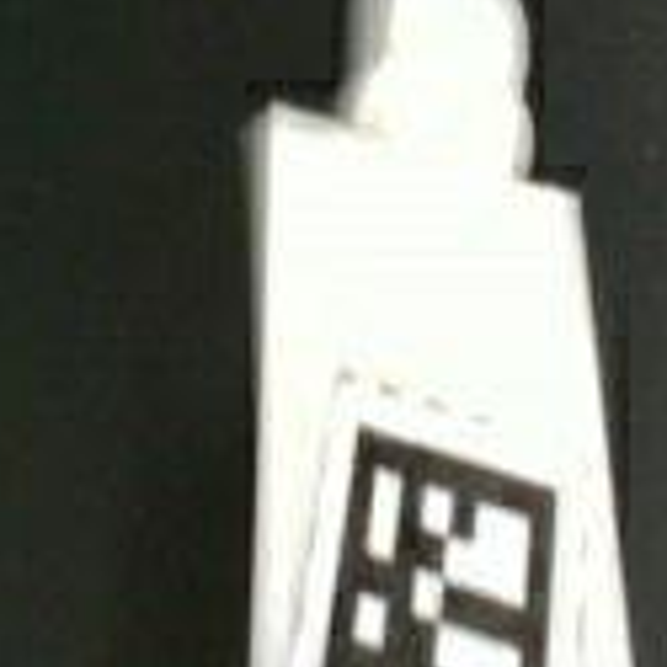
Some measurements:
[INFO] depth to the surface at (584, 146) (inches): 5
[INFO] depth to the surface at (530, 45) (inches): 6
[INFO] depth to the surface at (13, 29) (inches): 6
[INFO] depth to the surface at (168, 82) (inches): 6
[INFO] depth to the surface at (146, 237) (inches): 5
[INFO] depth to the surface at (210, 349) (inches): 5
